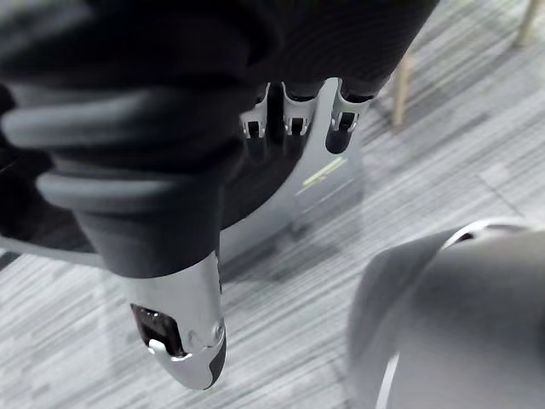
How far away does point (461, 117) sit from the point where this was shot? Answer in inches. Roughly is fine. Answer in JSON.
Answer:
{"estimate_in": 23}
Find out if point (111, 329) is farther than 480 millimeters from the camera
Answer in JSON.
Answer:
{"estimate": true}
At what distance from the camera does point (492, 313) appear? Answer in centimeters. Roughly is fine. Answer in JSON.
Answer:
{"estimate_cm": 18}
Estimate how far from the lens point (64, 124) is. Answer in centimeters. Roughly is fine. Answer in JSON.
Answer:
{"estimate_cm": 4}
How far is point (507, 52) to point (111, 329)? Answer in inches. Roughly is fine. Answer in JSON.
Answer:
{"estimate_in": 51}
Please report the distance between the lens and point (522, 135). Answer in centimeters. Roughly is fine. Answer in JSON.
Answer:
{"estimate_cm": 54}
